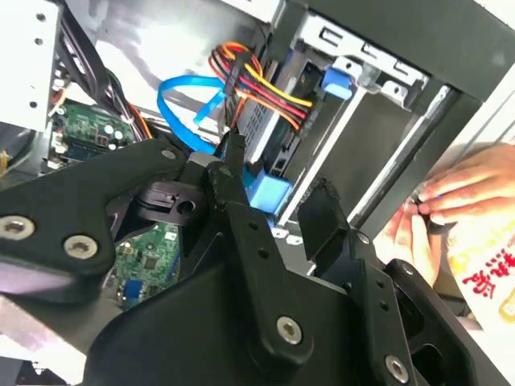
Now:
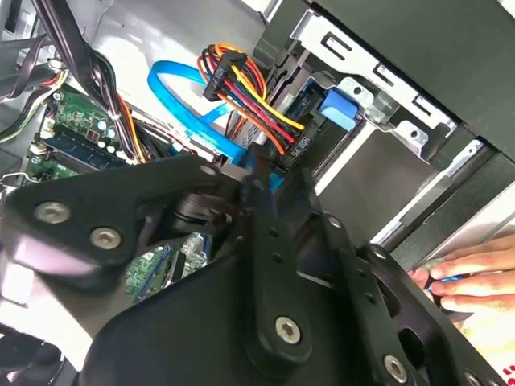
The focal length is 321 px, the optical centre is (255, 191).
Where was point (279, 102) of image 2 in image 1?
[285, 85]
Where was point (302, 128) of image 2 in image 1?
[311, 105]
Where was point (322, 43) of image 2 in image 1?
[319, 36]
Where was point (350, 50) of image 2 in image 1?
[341, 37]
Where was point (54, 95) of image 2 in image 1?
[58, 110]
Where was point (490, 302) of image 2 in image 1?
[470, 210]
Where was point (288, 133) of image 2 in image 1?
[299, 110]
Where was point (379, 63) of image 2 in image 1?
[364, 43]
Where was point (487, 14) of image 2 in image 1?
out of view
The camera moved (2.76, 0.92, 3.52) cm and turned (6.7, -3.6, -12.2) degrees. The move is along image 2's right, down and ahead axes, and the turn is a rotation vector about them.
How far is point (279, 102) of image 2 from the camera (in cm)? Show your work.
In image 1: (285, 85)
Lens distortion: small
With the camera's turn undone = (285, 85) rotated by (-6.7, 3.6, 12.2) degrees = (322, 135)
Shift in x = 322 - 279 = 43 px
Pixels from centre = 322 - 255 = 67 px
Depth = (focal length · move right - pixels from centre · move ahead) / shift = (321 · 2.76 - 67 · 3.52) / 43 = (885.96 - 235.84) / 43 = 650.12 / 43 = 15.1 cm
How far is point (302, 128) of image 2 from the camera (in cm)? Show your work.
In image 1: (311, 105)
Lens distortion: small
With the camera's turn undone = (311, 105) rotated by (-6.7, 3.6, 12.2) degrees = (343, 159)
Shift in x = 343 - 302 = 41 px
Pixels from centre = 343 - 255 = 88 px
Depth = (focal length · move right - pixels from centre · move ahead) / shift = (321 · 2.76 - 88 · 3.52) / 41 = (885.96 - 309.76) / 41 = 576.2 / 41 = 14.1 cm
